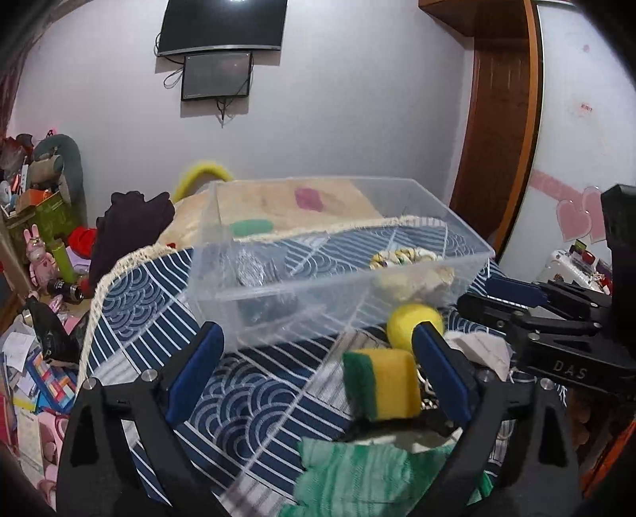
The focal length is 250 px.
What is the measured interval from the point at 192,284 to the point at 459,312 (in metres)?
0.17

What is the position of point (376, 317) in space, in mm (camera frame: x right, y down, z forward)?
(48, 50, 196)

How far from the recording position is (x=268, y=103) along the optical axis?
124.5 cm

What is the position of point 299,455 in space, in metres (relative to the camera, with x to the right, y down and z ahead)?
(-0.013, 0.131, 0.122)

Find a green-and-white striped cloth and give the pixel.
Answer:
(366,473)

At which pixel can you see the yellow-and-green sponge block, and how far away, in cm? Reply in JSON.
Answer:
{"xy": [382, 386], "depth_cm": 11.2}

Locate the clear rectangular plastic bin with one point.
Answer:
[338,278]

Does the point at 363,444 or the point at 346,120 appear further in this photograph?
the point at 346,120

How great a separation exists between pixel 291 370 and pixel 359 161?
1.73 metres

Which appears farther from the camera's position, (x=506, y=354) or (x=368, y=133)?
(x=368, y=133)

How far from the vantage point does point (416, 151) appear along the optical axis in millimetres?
1793

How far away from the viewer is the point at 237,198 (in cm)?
25.3

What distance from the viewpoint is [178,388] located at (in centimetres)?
6.1

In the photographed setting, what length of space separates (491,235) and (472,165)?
2.160 ft

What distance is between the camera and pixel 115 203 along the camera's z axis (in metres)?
0.57

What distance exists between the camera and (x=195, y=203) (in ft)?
2.26

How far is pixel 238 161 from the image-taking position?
1377 mm

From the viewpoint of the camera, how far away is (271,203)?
0.886 ft

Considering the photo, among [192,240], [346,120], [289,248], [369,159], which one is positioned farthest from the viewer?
[369,159]

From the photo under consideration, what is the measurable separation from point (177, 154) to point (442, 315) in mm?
1533
